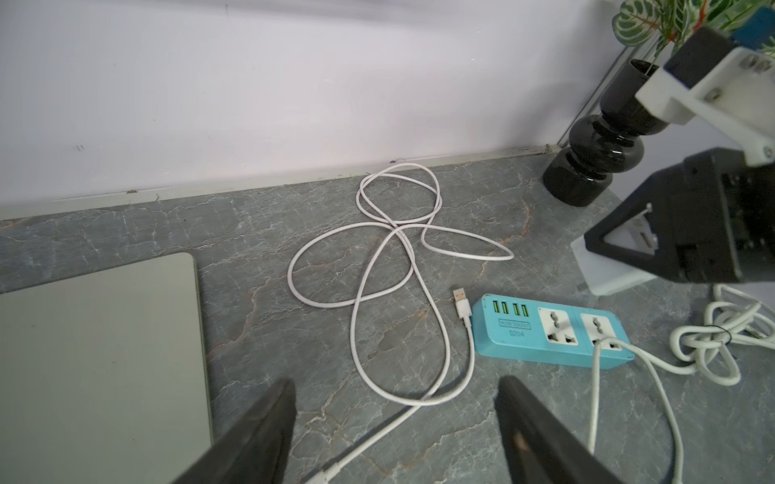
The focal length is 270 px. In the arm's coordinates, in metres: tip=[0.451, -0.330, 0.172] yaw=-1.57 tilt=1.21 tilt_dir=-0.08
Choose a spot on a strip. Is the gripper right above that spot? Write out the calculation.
Strip: pixel (549, 331)
Spot straight below the gripper: (349, 449)
Error right in the picture ≈ 0.187 m
Error up in the picture ≈ 0.088 m
Picture right, in the arm's axes = (cos(yaw), sin(yaw)) = (cos(-1.57), sin(-1.57)) = (0.001, -1.000)
Picture up, in the arm's axes = (-sin(yaw), cos(yaw)) = (1.000, 0.001)
Move = error right × picture right + error up × picture up = 0.187 × (0.001, -1.000) + 0.088 × (1.000, 0.001) = (0.088, -0.187) m
New position = tip + move = (0.451, -0.330) + (0.088, -0.187) = (0.539, -0.517) m
Length of the move = √(0.088² + (-0.187)²) = 0.207 m
Lined up (within 0.02 m)? 0.207 ≥ 0.02, so no
